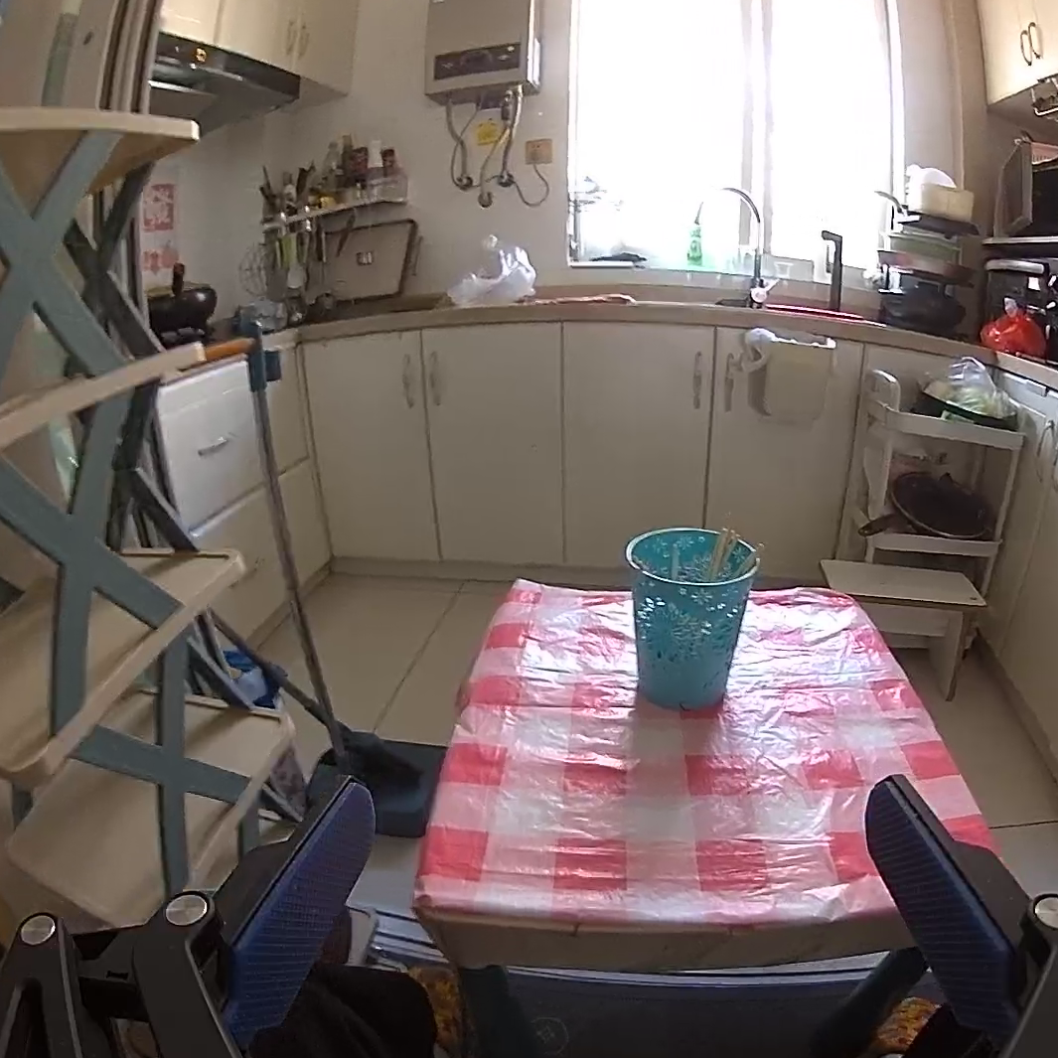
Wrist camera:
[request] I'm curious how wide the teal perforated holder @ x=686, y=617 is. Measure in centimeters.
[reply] 11.1 cm
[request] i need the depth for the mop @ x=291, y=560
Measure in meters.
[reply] 0.713 m
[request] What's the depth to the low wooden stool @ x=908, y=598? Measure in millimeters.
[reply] 1211 mm
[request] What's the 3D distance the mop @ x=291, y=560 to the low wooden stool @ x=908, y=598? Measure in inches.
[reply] 45.7 in
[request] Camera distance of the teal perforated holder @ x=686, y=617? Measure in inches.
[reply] 22.7 in
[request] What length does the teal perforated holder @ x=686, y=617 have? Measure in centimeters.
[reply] 20.0 cm
